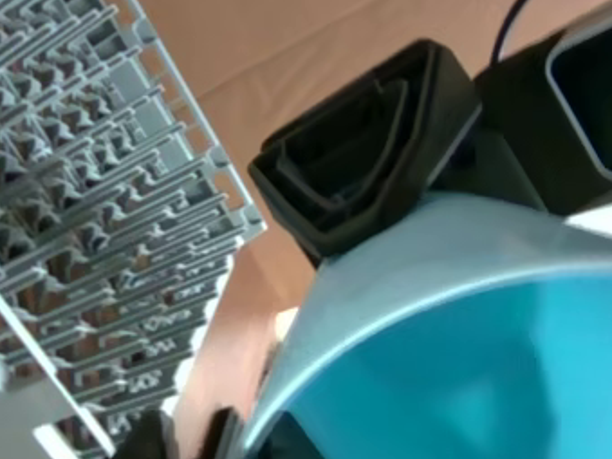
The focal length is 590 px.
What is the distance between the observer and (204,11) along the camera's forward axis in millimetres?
864

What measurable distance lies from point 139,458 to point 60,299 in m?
0.483

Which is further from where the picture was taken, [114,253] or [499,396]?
[114,253]

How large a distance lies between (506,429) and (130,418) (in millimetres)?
458

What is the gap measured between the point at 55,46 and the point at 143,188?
0.196 meters

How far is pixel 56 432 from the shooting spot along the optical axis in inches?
15.37

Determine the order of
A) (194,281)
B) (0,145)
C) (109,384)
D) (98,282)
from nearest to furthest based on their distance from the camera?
(109,384), (0,145), (98,282), (194,281)

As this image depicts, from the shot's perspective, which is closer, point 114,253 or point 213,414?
point 114,253

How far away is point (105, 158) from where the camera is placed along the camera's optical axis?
657 millimetres

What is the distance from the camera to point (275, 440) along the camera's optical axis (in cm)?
8.1

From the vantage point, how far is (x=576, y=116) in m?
0.176

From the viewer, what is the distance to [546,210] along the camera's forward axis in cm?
18.7

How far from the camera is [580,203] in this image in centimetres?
18.9

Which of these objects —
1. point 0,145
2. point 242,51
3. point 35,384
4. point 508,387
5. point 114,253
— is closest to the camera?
point 508,387

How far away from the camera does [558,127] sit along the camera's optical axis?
180 mm

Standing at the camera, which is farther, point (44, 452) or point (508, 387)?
point (44, 452)

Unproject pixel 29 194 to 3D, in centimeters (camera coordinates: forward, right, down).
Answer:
(51.6, -25.8, -3.3)

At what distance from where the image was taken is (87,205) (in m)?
0.592

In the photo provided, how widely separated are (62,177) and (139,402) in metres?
0.239

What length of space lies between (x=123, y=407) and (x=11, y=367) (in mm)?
175

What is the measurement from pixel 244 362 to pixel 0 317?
0.533 metres

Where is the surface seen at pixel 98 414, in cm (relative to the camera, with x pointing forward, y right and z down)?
(50.5, -18.7, 16.7)

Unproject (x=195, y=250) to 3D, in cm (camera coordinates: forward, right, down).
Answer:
(72.8, -14.1, 2.6)
